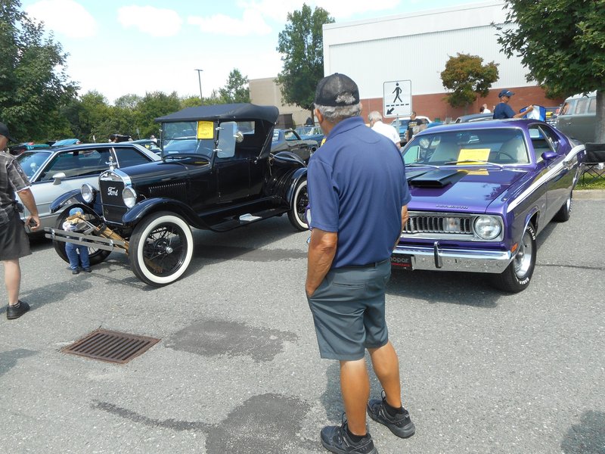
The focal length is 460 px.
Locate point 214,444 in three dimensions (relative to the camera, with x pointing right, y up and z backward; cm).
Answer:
(-51, -125, -262)

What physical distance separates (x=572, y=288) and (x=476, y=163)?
1703mm

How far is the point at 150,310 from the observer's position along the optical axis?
15.6ft

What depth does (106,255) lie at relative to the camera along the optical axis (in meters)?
6.75

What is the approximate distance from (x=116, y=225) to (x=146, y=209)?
964mm

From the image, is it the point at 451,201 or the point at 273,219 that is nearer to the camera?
the point at 451,201

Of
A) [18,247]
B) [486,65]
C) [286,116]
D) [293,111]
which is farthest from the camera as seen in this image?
[293,111]

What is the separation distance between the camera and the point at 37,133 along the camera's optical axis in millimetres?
14133

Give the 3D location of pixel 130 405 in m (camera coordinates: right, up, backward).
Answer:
(-1.16, -1.21, -3.09)

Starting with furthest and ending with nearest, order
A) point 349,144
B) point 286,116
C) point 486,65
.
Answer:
point 286,116 > point 486,65 > point 349,144

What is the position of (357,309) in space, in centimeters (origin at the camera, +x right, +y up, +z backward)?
(27, -41, -226)

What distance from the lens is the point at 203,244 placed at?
7445mm

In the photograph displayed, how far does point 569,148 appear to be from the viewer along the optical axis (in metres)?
6.61

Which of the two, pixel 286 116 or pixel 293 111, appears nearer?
pixel 286 116

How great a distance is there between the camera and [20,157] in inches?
332

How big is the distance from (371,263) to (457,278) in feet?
10.0

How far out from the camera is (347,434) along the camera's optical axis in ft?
7.92

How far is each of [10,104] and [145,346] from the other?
12097mm

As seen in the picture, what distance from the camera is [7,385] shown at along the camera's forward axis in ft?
11.4

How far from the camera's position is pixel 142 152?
28.6ft

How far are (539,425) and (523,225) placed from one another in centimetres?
220

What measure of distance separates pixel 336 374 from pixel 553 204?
12.5 ft

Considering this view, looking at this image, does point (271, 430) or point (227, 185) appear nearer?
point (271, 430)
